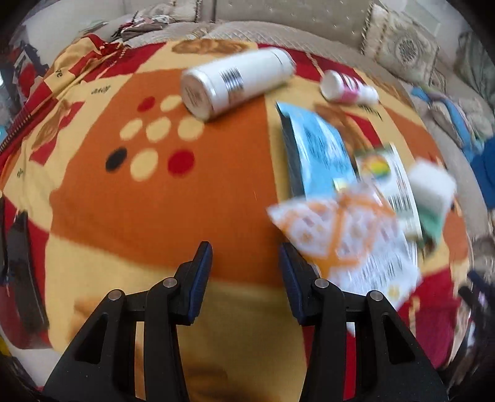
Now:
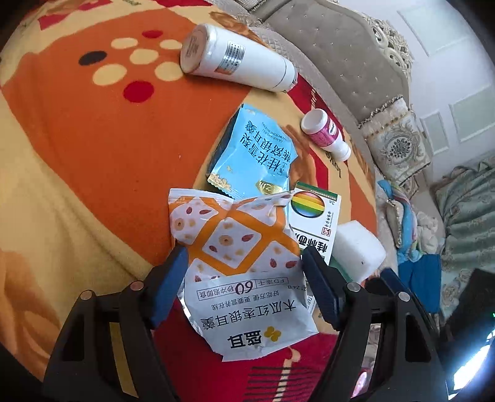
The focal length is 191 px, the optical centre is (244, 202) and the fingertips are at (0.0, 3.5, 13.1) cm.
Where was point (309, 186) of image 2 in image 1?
[366, 151]
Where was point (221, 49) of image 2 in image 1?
[219, 82]
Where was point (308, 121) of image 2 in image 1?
[328, 89]
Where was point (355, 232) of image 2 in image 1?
[423, 174]
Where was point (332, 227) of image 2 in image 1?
[404, 179]
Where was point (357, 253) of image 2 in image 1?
[432, 193]
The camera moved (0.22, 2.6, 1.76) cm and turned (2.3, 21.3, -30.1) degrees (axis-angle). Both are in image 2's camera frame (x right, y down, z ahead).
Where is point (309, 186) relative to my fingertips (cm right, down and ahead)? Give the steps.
In image 1: (366, 151)
Lens distortion: too large to triangulate
Depth ≈ 17.4 cm
Right of the camera ≈ 6.1 cm
Down from the camera ≈ -1.5 cm
Offset = (right, down, depth) - fingertips = (6.1, -1.5, 17.4) - (0.0, 3.5, 13.1) = (6.1, -5.0, 4.3) cm
Is that point where the fingertips would close? no
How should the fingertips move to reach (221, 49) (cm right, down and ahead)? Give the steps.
In image 1: (219, 82)
Lens distortion: too large to triangulate
Depth ≈ 14.4 cm
Right of the camera ≈ -2.3 cm
Down from the camera ≈ -15.3 cm
Offset = (right, down, depth) - fingertips = (-2.3, -15.3, 14.4) - (0.0, 3.5, 13.1) = (-2.3, -18.8, 1.3) cm
Is that point where the fingertips would close? no
